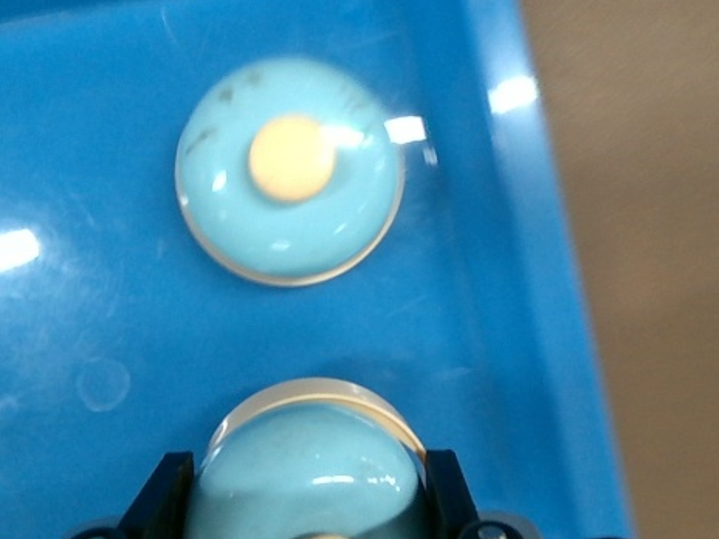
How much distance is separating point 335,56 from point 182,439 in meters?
0.128

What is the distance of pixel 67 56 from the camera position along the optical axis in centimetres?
17.4

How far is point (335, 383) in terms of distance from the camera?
0.157 meters

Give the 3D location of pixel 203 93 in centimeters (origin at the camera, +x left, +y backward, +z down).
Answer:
(4.7, -18.0, -5.3)

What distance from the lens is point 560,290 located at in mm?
165

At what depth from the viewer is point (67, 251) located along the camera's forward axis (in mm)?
178

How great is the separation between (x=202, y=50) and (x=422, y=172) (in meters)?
0.077

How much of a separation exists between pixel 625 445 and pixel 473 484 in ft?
0.179

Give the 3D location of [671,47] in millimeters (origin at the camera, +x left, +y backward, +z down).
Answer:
(-104, -199, -74)

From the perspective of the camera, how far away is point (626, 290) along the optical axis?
0.660 feet

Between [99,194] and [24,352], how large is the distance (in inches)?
2.08

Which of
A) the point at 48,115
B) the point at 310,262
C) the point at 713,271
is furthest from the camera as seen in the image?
the point at 713,271

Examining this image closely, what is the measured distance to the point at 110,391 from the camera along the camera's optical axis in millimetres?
182

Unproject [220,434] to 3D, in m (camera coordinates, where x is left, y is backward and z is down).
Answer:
(0.035, -0.151, 0.042)

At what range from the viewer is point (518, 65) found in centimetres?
16.0

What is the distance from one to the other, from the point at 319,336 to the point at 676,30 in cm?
15.6

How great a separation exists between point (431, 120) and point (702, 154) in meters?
0.095

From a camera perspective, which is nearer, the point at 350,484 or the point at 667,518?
the point at 350,484

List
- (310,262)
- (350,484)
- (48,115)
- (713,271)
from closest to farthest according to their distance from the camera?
(350,484)
(310,262)
(48,115)
(713,271)

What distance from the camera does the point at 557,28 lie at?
0.636ft

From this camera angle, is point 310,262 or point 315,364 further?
point 315,364

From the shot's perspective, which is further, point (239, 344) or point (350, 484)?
point (239, 344)

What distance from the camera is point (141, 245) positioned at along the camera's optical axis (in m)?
0.180
